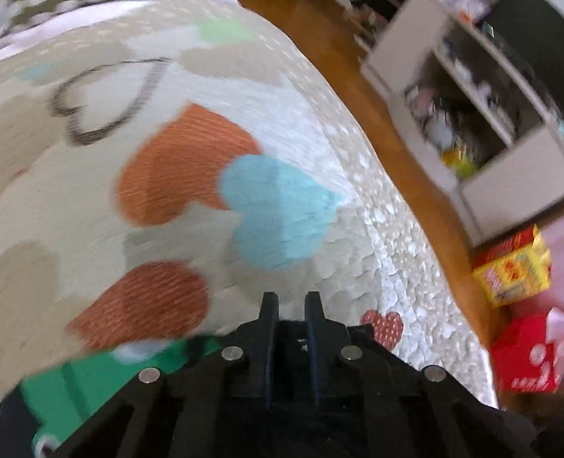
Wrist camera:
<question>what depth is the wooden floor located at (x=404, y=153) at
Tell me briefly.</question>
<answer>117.6 cm.</answer>
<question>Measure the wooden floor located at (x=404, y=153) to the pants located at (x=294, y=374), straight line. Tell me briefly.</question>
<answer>~129.6 cm</answer>
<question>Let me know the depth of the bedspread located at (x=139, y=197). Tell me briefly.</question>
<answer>Somewhere near 16.6 cm.</answer>
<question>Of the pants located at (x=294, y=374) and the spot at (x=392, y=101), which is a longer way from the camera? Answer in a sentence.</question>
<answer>It's the spot at (x=392, y=101).</answer>
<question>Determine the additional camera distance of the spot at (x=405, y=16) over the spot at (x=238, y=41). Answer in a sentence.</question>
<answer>The spot at (x=405, y=16) is farther by 66.9 cm.</answer>
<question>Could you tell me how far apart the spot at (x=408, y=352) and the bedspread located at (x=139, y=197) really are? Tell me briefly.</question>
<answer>Approximately 23.6 cm.</answer>
